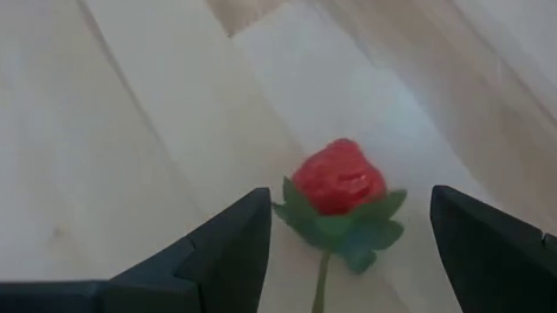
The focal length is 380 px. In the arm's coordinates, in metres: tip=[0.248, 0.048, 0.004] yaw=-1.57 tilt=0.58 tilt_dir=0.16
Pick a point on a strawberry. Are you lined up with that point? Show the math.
Strawberry: at (338, 176)
Spot straight below the gripper: (354, 200)
Error right in the image ≈ -0.005 m
Error up in the image ≈ 0.007 m
Image right, in the arm's axes = (cos(yaw), sin(yaw)) = (cos(-1.57), sin(-1.57)) = (0.001, -1.000)
Image up, in the arm's axes = (-sin(yaw), cos(yaw)) = (1.000, 0.001)
Move = error right × image right + error up × image up = -0.005 × (0.001, -1.000) + 0.007 × (1.000, 0.001) = (0.007, 0.005) m
New position = tip + move = (0.248, 0.048) + (0.007, 0.005) = (0.255, 0.053) m
Length of the move = √(0.007² + 0.005²) = 0.009 m
Lined up (within 0.02 m)? 0.009 < 0.02, so yes
